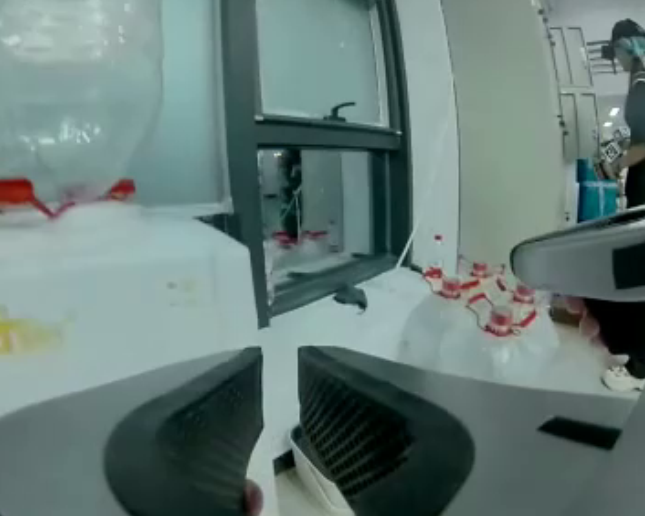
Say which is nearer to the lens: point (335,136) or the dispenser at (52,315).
the dispenser at (52,315)

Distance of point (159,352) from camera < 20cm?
yes

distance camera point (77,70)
approximately 11.7cm

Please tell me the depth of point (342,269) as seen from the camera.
approximately 134.1cm

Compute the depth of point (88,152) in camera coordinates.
approximately 15.6cm

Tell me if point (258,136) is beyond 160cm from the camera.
no

